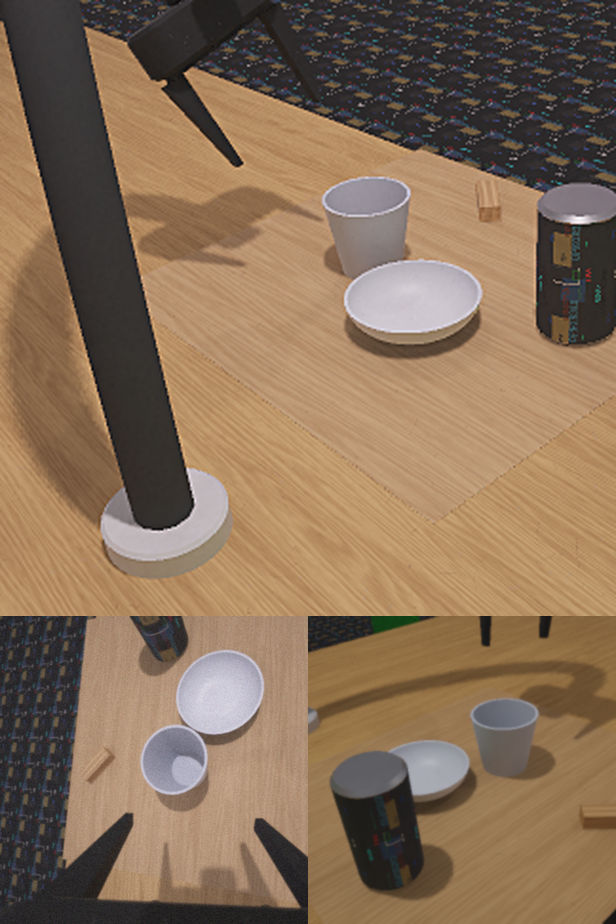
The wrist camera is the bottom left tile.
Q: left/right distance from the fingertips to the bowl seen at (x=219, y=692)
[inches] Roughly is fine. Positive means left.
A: -2
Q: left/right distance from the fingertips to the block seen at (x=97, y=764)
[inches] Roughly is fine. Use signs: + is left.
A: 6
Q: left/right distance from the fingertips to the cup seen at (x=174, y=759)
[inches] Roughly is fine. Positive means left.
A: 1
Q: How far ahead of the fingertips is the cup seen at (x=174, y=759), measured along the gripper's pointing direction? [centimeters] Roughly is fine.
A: 17
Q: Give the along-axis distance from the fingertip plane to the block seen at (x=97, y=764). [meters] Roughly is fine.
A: 0.19
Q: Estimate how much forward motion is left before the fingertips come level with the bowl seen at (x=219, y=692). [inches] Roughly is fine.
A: 7
